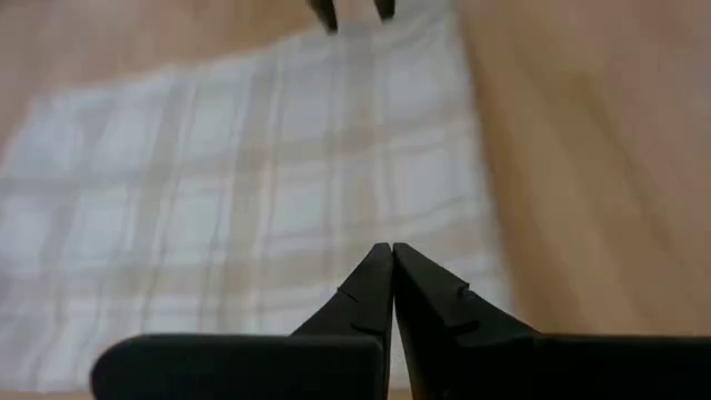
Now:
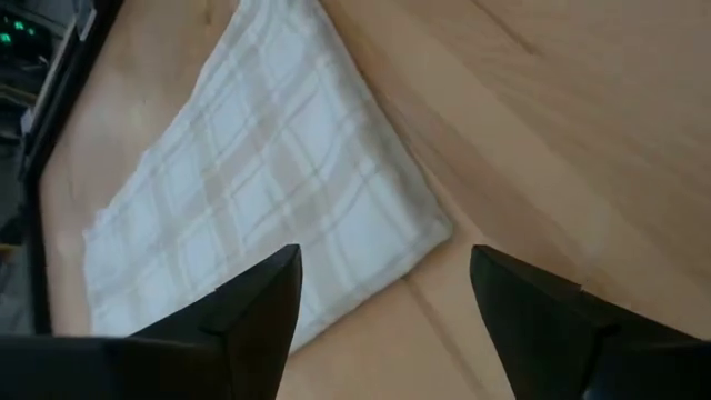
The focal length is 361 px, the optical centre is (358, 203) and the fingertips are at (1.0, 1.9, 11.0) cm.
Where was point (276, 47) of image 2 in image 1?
[403, 72]
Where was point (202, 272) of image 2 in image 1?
[186, 243]
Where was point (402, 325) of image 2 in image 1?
out of view
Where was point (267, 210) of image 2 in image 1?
[312, 225]
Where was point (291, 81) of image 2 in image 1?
[409, 117]
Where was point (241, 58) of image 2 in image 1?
[354, 55]
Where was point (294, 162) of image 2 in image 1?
[373, 197]
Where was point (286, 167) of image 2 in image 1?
[360, 195]
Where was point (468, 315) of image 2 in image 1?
out of view
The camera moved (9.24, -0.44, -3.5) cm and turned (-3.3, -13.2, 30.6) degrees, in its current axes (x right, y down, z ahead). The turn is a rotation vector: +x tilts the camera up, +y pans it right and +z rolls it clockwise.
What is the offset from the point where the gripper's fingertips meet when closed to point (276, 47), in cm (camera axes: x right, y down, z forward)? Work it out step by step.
In image 1: (403, 72)
Lens distortion: small
Corrected for the turn = (403, 72) rotated by (3.3, 13.2, -30.6) degrees = (404, 17)
Parallax in x = 404 − 276 = 128 px
Pixels from centre = 404 − 358 = 46 px
Depth = (focal length × move right − pixels from centre × move ahead) / parallax = (361 × 9.24 − 46 × (-3.5)) / 128 = (3335.64 − (-161)) / 128 = 3496.64 / 128 = 27.3 cm
Right of the camera = (x − centre x) × depth / focal length = (276 − 358) × 27.3 / 361 = -6.2 cm
Down from the camera = (y − centre y) × depth / focal length = (47 − 203) × 27.3 / 361 = -11.8 cm
Offset = (right, down, depth) − fingertips = (-6.2, -11.8, 27.3) − (1.0, 1.9, 11.0) = (-7.2, -13.7, 16.3) cm
Is that point where the fingertips would close? no
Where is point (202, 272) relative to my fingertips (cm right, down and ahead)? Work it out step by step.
In image 1: (186, 243)
Lens distortion: small
Corrected for the turn = (186, 243) rotated by (3.3, 13.2, -30.6) degrees = (312, 276)
Parallax in x = 312 − 202 = 110 px
Pixels from centre = 312 − 358 = -46 px
Depth = (focal length × move right − pixels from centre × move ahead) / parallax = (361 × 9.24 − (-46) × (-3.5)) / 110 = (3335.64 − 161) / 110 = 3174.64 / 110 = 28.9 cm
Right of the camera = (x − centre x) × depth / focal length = (202 − 358) × 28.9 / 361 = -12.5 cm
Down from the camera = (y − centre y) × depth / focal length = (272 − 203) × 28.9 / 361 = 5.5 cm
Offset = (right, down, depth) − fingertips = (-12.5, 5.5, 28.9) − (1.0, 1.9, 11.0) = (-13.5, 3.6, 17.9) cm
Is that point where the fingertips would close? no
